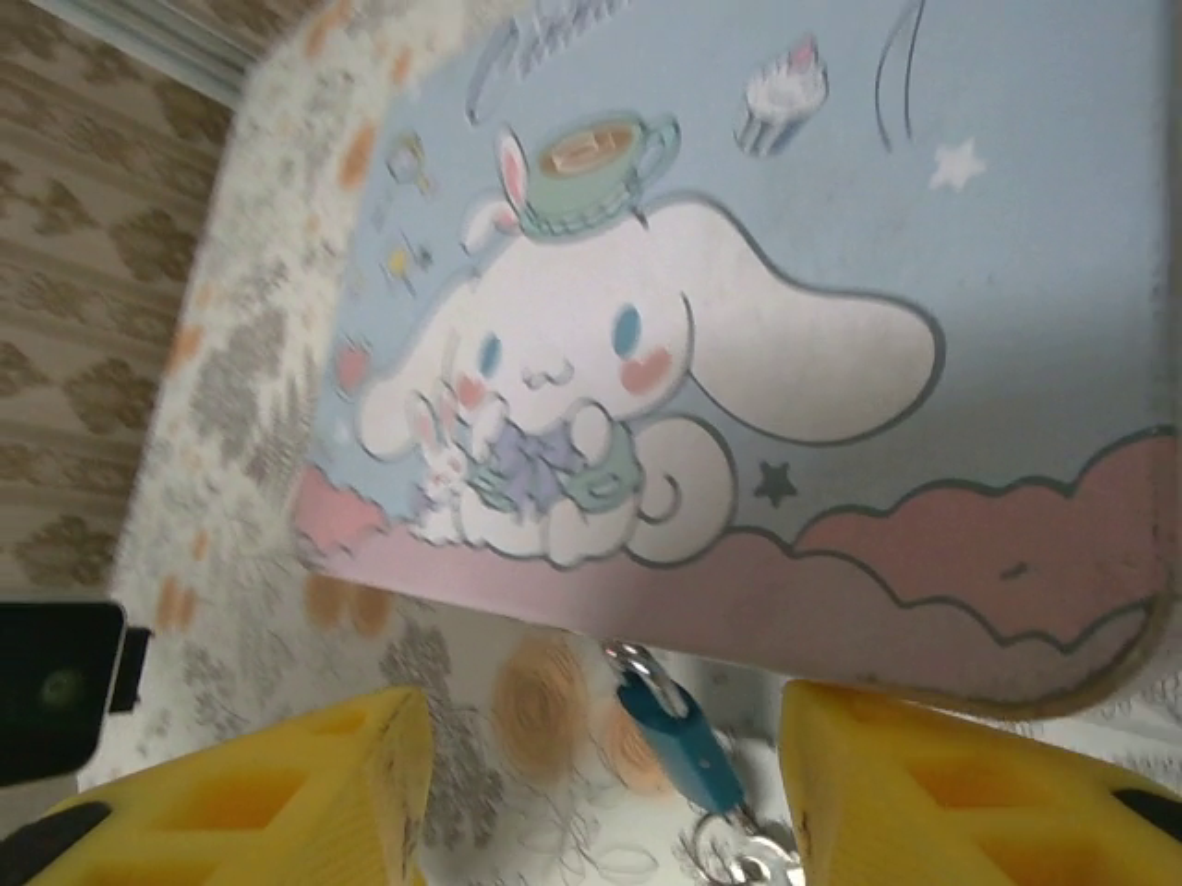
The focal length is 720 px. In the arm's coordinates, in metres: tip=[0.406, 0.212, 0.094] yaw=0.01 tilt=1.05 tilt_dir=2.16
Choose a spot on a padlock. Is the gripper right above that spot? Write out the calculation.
Padlock: at (675, 739)
Going straight down, the gripper lands at: (631, 716)
Error right in the image ≈ -0.024 m (as if seen from straight overhead; perspective puts the point's pixel right of the landing spot)
Error up in the image ≈ -0.004 m
Image right, in the arm's axes = (cos(yaw), sin(yaw)) = (cos(0.01), sin(0.01)) = (1.000, 0.010)
Image up, in the arm's axes = (-sin(yaw), cos(yaw)) = (-0.010, 1.000)
Move = error right × image right + error up × image up = -0.024 × (1.000, 0.010) + (-0.004) × (-0.010, 1.000) = (-0.024, -0.004) m
Target = tip + move = (0.406, 0.212) + (-0.024, -0.004) = (0.382, 0.208) m
Length of the move = √((-0.024)² + (-0.004)²) = 0.024 m
Lined up (within 0.02 m)? 0.024 ≥ 0.02, so no
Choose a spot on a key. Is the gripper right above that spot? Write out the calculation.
Key: at (739, 855)
Going straight down, the gripper lands at: (631, 716)
Error right in the image ≈ -0.035 m (as if seen from straight overhead; perspective puts the point's pixel right of the landing spot)
Error up in the image ≈ -0.029 m
Image right, in the arm's axes = (cos(yaw), sin(yaw)) = (cos(0.01), sin(0.01)) = (1.000, 0.010)
Image up, in the arm's axes = (-sin(yaw), cos(yaw)) = (-0.010, 1.000)
Move = error right × image right + error up × image up = -0.035 × (1.000, 0.010) + (-0.029) × (-0.010, 1.000) = (-0.035, -0.029) m
Target = tip + move = (0.406, 0.212) + (-0.035, -0.029) = (0.371, 0.183) m
Length of the move = √((-0.035)² + (-0.029)²) = 0.045 m
Lined up (within 0.02 m)? 0.045 ≥ 0.02, so no
